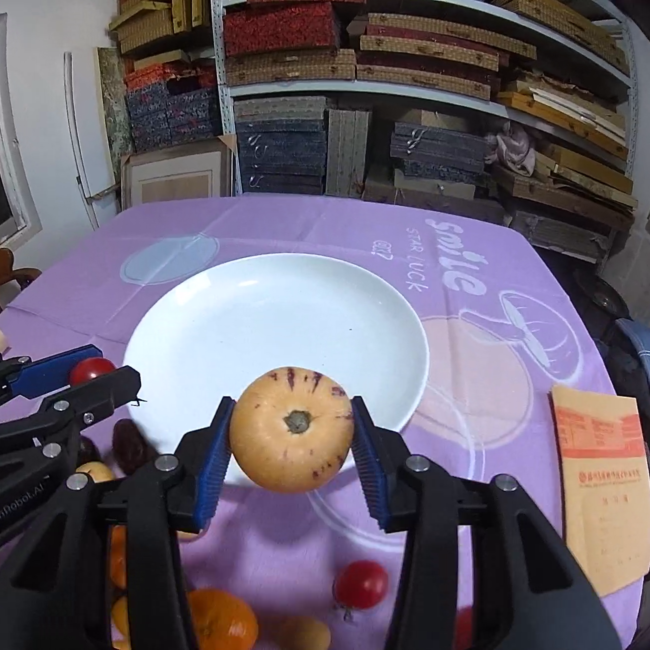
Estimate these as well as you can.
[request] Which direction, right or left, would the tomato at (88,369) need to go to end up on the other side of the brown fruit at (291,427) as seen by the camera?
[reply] right
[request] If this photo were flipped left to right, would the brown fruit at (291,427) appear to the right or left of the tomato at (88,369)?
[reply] left
